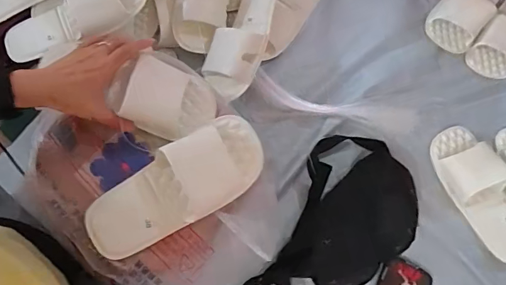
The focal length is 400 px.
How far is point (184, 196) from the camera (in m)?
0.466
